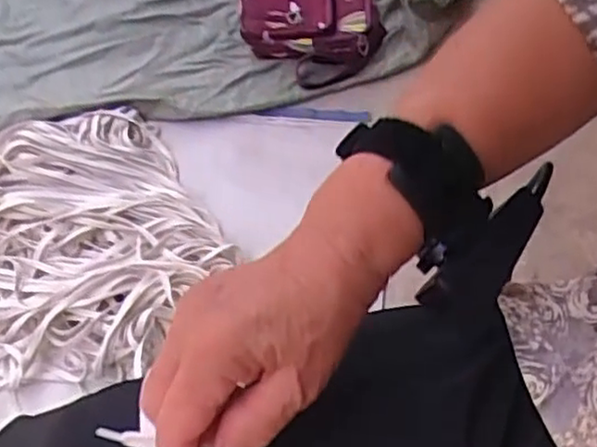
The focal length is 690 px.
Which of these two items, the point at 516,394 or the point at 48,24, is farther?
the point at 48,24

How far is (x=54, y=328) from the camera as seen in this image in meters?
0.780

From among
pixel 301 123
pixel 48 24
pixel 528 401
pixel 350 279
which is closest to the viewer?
pixel 350 279

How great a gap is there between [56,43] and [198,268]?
0.449m

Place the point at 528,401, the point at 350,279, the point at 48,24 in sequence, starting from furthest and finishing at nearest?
the point at 48,24 > the point at 528,401 > the point at 350,279

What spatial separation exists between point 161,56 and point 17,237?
351 millimetres

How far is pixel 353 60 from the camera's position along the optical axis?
3.290ft

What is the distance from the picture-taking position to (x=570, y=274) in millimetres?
884

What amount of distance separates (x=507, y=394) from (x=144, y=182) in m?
0.642

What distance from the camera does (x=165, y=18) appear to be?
1053mm

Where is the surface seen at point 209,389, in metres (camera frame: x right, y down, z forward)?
(-0.035, 0.066, 0.277)

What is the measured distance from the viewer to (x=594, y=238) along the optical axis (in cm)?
90.5

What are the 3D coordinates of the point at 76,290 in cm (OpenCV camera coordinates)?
(-24.5, 7.4, 78.7)

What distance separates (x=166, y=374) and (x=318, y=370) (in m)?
0.063

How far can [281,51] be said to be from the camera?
3.311 feet

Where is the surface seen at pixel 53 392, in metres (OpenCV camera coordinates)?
(-0.270, 0.187, 0.785)

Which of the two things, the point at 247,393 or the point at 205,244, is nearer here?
the point at 247,393

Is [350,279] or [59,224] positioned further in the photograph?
[59,224]

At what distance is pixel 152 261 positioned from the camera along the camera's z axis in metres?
0.790

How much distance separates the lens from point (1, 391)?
78.2cm

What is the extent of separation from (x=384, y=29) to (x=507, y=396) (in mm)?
803

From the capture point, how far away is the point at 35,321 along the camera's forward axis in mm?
795

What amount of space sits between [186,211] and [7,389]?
0.278 meters
